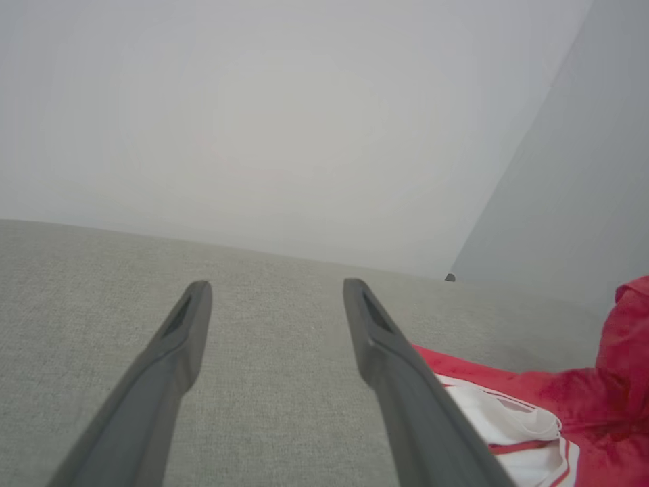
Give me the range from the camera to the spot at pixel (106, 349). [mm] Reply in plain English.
The spot at pixel (106, 349) sits 244 millimeters from the camera.
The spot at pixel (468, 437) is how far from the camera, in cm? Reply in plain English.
From where the picture was taken, the spot at pixel (468, 437) is about 6.1 centimeters away.
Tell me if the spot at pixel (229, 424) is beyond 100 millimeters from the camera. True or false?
True.
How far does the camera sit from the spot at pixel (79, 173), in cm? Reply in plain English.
The distance from the camera to the spot at pixel (79, 173) is 55.3 centimeters.
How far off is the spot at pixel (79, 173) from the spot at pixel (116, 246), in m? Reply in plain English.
The direct distance between the spot at pixel (116, 246) and the spot at pixel (79, 173) works out to 0.291 meters.
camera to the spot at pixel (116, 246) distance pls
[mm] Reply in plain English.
The estimated depth of the spot at pixel (116, 246) from the camera is 381 millimeters.
